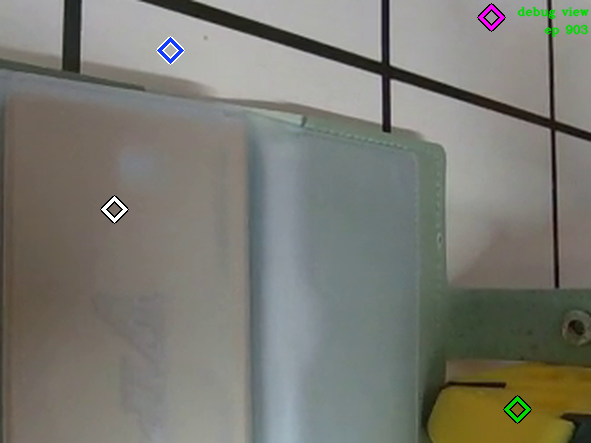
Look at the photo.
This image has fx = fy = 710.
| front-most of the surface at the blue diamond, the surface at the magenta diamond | The surface at the blue diamond. |
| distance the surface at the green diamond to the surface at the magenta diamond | 14.1 centimeters. |
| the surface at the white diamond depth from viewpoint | 13.2 centimeters. |
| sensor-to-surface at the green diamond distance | 17.4 centimeters. |
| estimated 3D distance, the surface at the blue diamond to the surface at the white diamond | 4.3 centimeters. |
